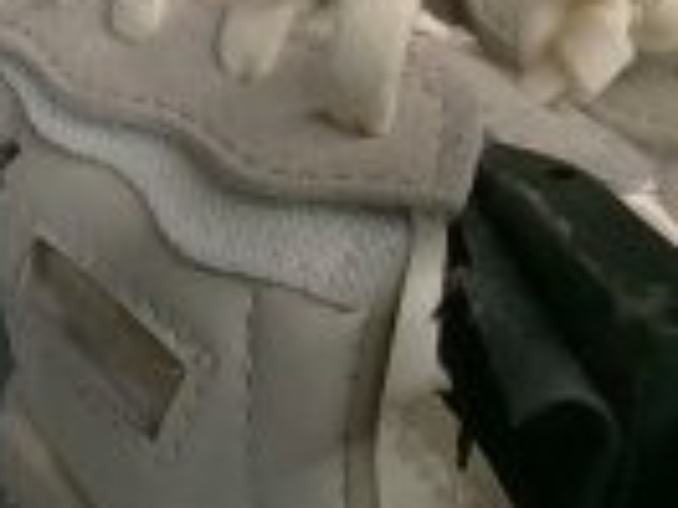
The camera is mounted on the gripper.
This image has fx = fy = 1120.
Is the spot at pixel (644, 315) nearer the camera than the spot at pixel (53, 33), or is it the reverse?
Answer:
It's the spot at pixel (644, 315).
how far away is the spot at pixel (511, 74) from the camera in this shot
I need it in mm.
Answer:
I'd estimate 104 mm.
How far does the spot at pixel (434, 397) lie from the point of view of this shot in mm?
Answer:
About 89 mm.
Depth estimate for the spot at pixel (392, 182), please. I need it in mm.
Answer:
It's roughly 89 mm from the lens.
